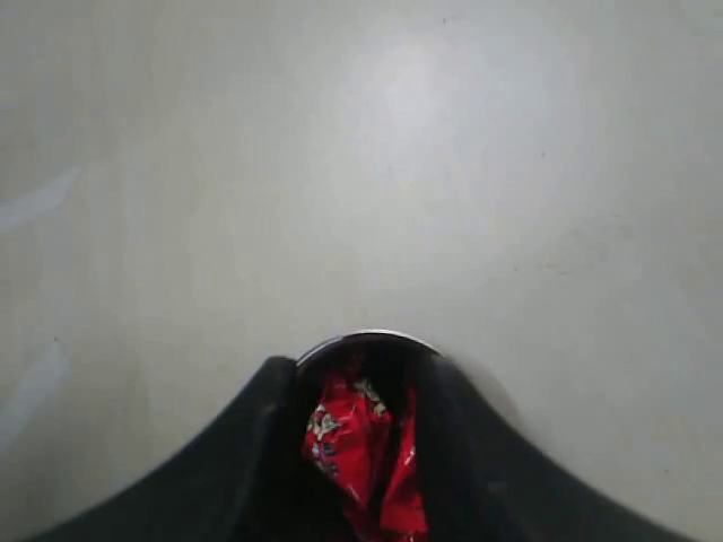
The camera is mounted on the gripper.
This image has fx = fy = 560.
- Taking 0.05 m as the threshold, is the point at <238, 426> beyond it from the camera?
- Yep
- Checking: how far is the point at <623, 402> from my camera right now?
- 0.195 m
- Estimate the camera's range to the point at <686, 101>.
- 0.222 m
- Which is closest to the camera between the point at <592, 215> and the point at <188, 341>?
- The point at <592, 215>
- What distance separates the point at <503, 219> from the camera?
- 0.232 m
